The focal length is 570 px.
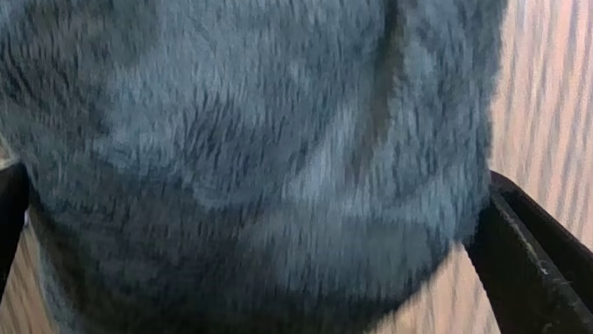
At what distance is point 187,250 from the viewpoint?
4.55 inches

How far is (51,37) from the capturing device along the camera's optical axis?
0.10 meters

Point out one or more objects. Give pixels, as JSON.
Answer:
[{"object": "cloth", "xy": [238, 152]}]

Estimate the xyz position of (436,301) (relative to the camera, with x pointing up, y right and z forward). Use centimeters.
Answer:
(-4.6, 4.7, 20.3)

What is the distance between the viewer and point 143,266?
118mm

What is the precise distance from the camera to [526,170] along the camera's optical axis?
189 mm

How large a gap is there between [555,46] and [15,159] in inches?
5.96

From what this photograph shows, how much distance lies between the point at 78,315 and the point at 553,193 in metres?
0.15

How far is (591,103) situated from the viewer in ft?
0.62

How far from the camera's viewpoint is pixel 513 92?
178 millimetres

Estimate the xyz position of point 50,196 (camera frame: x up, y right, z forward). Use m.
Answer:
(-0.006, -0.053, 0.114)

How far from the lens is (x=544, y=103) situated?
18.4cm

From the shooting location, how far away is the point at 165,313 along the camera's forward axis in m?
0.12

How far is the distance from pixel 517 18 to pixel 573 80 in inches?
1.12

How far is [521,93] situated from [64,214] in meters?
0.14
